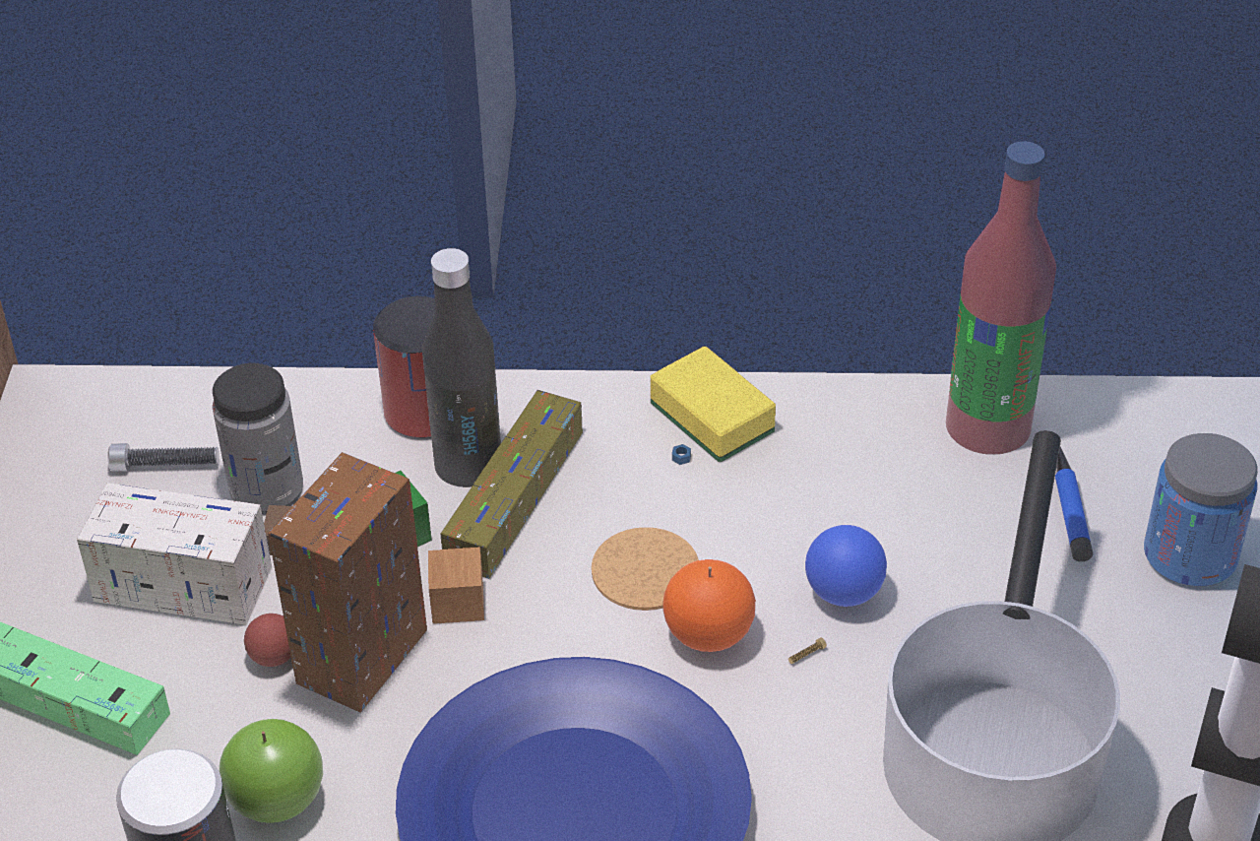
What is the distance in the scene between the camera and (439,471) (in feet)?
6.262

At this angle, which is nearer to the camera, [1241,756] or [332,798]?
[1241,756]

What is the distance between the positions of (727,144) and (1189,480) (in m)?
2.018

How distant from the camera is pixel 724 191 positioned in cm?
358.4

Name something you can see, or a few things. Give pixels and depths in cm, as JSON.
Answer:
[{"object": "coaster", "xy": [639, 566], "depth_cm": 183.0}, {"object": "bottle", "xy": [459, 376], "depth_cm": 181.6}]

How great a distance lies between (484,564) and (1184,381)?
66.8 centimetres

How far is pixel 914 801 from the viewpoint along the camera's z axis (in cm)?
162.6

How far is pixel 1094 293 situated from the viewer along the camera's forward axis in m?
3.384

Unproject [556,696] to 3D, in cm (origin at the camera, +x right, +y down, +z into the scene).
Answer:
(-5.8, 21.7, 172.0)

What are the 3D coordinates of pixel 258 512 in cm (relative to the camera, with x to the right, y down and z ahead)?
(-30.3, 7.5, 178.6)

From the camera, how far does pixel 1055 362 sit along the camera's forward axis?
3271 millimetres

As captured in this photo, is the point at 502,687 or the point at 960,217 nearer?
the point at 502,687

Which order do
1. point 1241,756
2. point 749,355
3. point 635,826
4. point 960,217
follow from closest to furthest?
point 1241,756, point 635,826, point 749,355, point 960,217

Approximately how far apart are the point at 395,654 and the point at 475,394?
23.4 cm

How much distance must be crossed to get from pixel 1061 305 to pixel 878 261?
0.965 ft

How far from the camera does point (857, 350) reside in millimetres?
3298

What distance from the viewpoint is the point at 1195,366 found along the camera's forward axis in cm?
326.1

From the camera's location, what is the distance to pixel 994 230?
179.0cm
